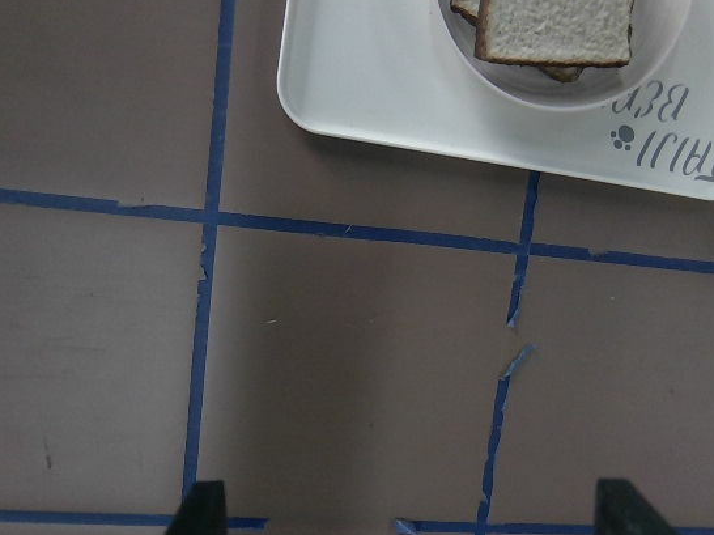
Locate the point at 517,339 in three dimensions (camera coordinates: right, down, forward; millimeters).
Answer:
(127, 57, 481)

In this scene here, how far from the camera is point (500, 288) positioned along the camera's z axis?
1.554 feet

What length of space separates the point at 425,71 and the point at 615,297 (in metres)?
0.236

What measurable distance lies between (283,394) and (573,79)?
0.326 metres

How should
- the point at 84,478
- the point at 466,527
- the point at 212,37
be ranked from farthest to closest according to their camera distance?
the point at 466,527
the point at 84,478
the point at 212,37

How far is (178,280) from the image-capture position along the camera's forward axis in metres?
0.443

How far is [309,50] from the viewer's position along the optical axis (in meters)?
0.433

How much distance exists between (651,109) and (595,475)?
0.999ft

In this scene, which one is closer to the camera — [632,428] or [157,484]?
[157,484]

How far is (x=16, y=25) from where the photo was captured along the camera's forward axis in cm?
40.5

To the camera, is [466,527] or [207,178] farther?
[466,527]

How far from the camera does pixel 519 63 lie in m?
0.435

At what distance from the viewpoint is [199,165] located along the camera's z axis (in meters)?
0.434

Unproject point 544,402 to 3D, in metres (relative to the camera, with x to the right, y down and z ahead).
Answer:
(0.153, 0.110, 0.492)

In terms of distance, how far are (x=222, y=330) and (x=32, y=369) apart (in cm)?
13.8

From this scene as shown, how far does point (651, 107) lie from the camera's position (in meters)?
0.479

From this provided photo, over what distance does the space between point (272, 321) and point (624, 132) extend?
311mm

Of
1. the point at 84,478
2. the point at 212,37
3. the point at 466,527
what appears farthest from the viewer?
the point at 466,527

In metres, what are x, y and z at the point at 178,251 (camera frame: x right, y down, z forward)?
(-0.129, -0.011, 0.440)

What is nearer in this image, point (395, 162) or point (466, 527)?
point (395, 162)

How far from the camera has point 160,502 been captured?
463mm

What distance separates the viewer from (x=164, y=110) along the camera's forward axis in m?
0.426

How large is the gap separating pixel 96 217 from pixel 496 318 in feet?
1.006
